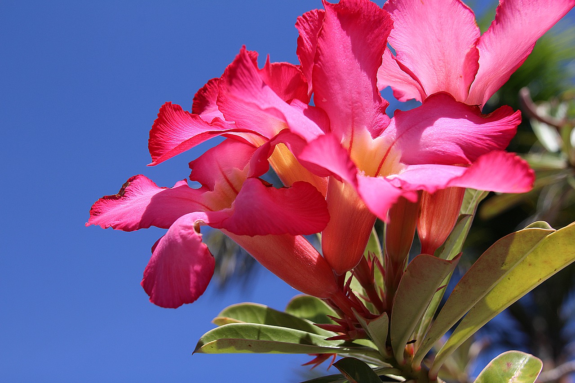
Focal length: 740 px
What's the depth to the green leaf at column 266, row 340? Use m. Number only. 0.221
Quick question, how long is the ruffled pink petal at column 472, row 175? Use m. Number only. 0.032
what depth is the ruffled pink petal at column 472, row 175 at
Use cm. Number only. 16.6
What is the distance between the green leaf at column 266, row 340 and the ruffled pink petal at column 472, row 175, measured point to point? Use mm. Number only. 87
